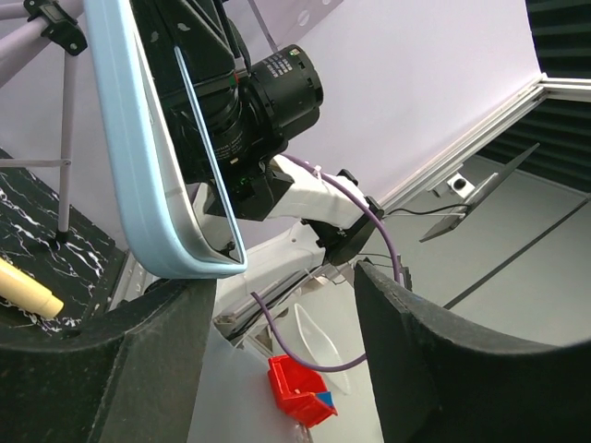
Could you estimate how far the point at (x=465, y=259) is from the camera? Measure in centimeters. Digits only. 306.0
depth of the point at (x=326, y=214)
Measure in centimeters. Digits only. 47.7
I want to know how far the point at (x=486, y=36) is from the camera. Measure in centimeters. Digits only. 73.7
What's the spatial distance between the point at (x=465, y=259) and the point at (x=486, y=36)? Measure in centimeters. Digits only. 266.0
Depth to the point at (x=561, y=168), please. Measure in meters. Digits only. 2.981
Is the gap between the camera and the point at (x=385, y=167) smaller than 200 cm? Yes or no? Yes
